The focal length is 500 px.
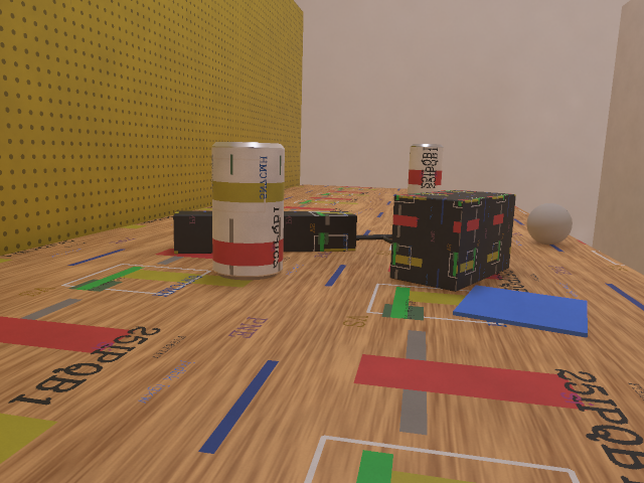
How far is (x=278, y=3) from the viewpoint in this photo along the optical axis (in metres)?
1.46

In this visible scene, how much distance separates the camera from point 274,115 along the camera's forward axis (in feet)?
4.88

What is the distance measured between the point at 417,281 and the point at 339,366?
20.0cm

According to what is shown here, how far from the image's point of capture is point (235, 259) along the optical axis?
1.459ft

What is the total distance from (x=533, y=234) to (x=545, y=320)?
357 mm

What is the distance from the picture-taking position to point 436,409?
0.757 feet

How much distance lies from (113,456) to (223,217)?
0.27 m

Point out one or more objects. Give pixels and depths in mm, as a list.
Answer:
- tile [525,310]: 375 mm
- can [248,209]: 437 mm
- ball [549,223]: 658 mm
- box [451,236]: 429 mm

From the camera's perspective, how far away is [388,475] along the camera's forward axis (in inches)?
7.16

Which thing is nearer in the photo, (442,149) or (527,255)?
(527,255)

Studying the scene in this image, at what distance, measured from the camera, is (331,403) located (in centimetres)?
23.4

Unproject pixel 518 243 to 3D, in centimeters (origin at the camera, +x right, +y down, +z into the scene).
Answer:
(27.3, 0.2, 69.5)

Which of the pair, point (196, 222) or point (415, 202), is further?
point (196, 222)

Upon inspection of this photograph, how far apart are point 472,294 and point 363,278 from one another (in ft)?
0.34

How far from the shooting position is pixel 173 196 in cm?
91.3

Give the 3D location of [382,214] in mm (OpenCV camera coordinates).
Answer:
(119, -52, 977)

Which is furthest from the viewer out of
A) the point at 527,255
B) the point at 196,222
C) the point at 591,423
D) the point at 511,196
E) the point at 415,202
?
the point at 527,255

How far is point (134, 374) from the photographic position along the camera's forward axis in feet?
0.84
